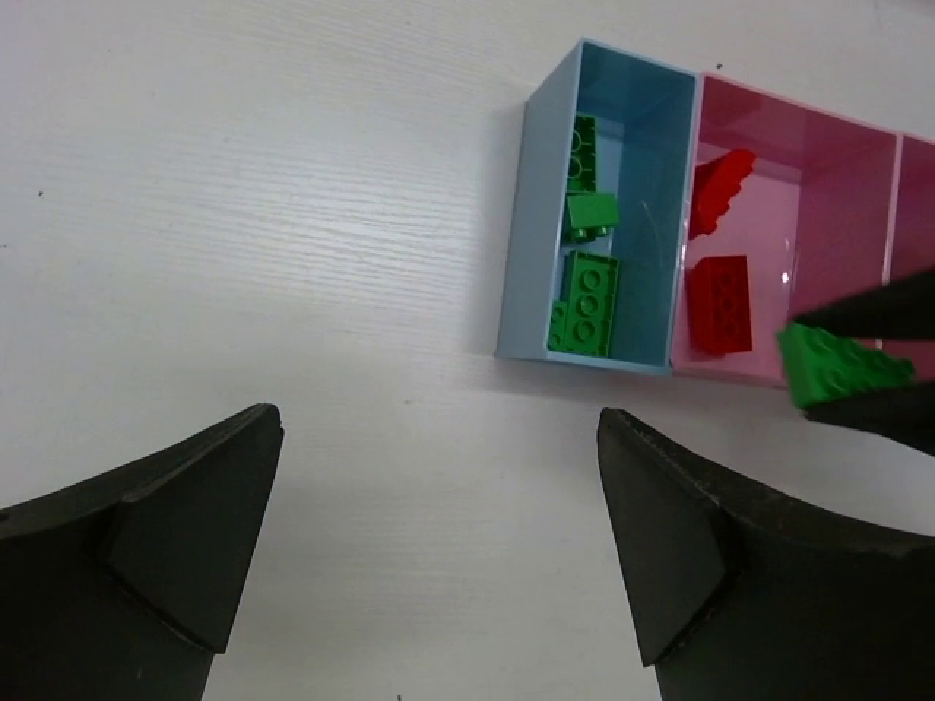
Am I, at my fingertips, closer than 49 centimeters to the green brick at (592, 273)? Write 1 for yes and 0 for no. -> 1
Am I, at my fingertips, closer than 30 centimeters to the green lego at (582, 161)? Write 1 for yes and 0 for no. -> 1
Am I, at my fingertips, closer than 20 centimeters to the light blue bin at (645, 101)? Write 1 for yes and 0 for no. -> 0
